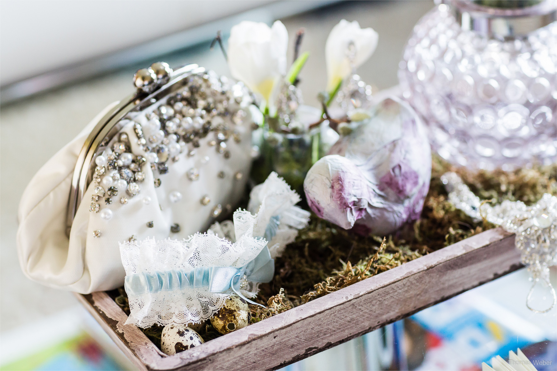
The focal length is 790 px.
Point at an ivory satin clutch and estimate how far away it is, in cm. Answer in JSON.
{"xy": [137, 177], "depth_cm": 55.7}
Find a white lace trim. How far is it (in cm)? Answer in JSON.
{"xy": [211, 254], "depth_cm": 53.3}
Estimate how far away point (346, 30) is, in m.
0.632
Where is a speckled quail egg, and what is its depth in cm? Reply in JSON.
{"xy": [179, 339], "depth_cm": 51.0}
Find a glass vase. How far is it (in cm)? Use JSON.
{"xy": [292, 149], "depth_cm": 62.0}
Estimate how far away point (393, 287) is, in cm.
54.8
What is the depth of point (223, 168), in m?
0.616
